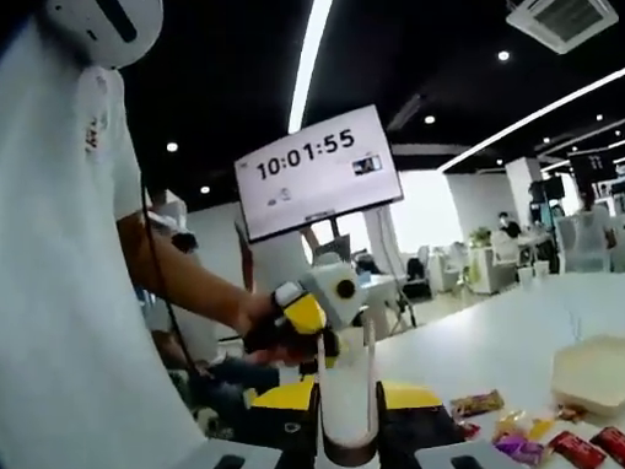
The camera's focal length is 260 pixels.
Input: I'd like to know the distance between pixel (570, 225) and pixel (170, 232). In cm, please. Return JSON.
Output: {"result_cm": 398.7}
Input: camera distance: pixel (539, 398) less than pixel (570, 225)? Return JSON.
Output: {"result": true}
Input: Depth estimate for pixel (491, 316), please. In cm, please. Return JSON.
Output: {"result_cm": 63.2}
Input: what is distance between pixel (539, 398) and pixel (394, 41)
In cm, please. Return JSON.
Output: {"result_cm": 287.4}
Input: Less than 10cm from the camera: is that where pixel (411, 435) is? Return JSON.
Output: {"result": true}
Input: How much depth separates pixel (394, 41) from pixel (170, 232)? In cm, please. Return JSON.
Output: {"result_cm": 73.0}
Input: Estimate the camera's range to pixel (327, 463). In cm, please. Return JSON.
Output: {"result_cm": 25.0}
